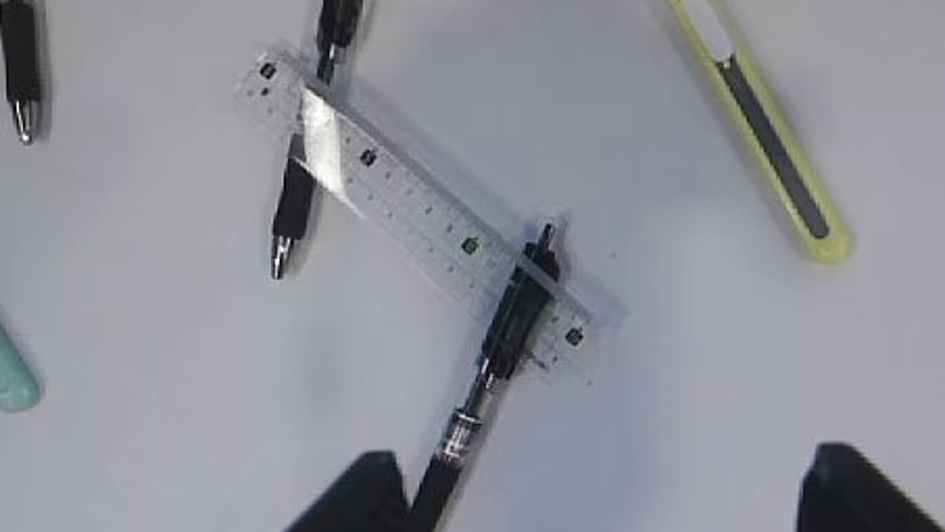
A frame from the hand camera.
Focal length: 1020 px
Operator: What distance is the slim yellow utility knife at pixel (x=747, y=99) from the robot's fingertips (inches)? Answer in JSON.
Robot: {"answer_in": 10.1}
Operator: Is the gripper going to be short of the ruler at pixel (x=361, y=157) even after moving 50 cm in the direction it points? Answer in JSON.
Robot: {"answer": false}
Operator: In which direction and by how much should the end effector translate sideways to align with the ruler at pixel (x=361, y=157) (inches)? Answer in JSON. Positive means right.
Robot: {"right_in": -3.1}
